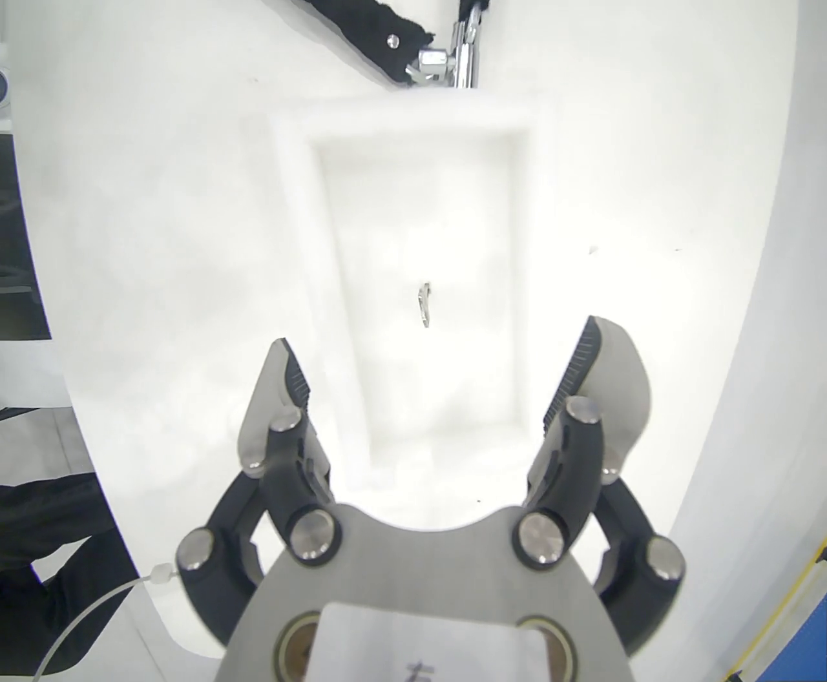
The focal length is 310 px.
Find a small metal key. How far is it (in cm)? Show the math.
Location: (424, 305)
Edges: (423, 323), (424, 282)
Size in pixels = √((424 − 423)² + (323 − 282)²) = 41 px
Real size ≈ 2.9 cm
Depth = focal length × real size ÷ size in pixels = 310 × 2.9 ÷ 41 = 21.9 cm
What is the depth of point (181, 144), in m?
0.186
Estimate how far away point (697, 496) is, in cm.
31.7
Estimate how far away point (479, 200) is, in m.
0.202
